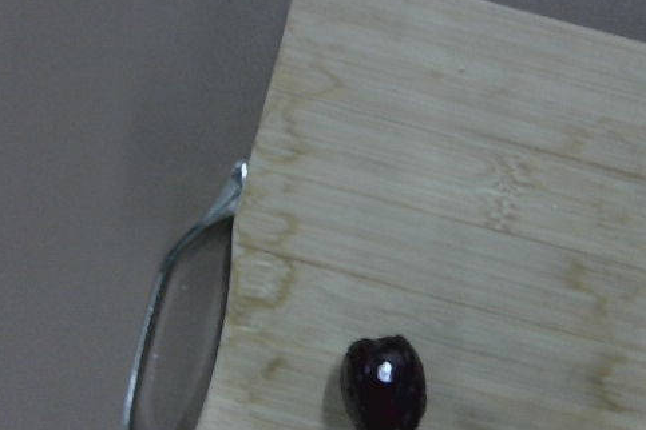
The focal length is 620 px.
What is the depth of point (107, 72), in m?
0.192
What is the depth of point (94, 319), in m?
0.189
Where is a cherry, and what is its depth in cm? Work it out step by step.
Location: (383, 385)
Edge pixels: (343, 393), (424, 384)
Span in the image = √((424 − 343)² + (393 − 384)²) = 81 px
True span ≈ 2.2 cm
Distance from the camera = focal length × true span ÷ span in the image = 620 × 2.2 ÷ 81 = 16.8 cm
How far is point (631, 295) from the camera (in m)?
0.175
